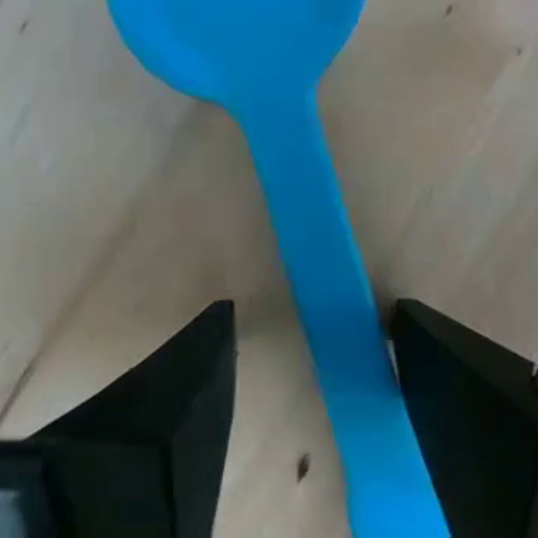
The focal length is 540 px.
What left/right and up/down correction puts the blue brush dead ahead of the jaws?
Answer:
left: 17 millimeters, up: 60 millimeters
